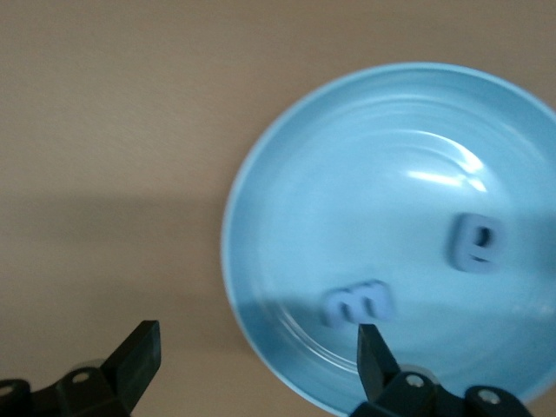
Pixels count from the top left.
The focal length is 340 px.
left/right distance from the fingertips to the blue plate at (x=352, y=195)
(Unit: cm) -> Estimate: 5.2 cm right.
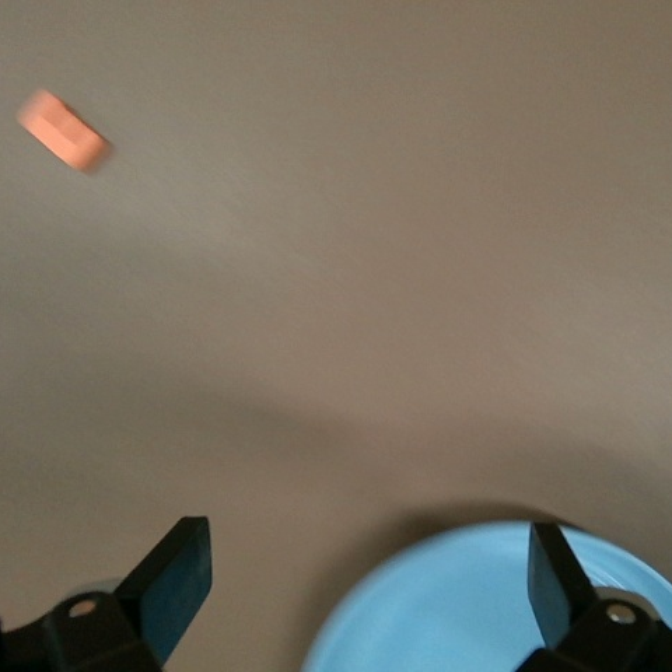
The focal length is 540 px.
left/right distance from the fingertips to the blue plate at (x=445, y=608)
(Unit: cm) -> Estimate: 3.0 cm right.
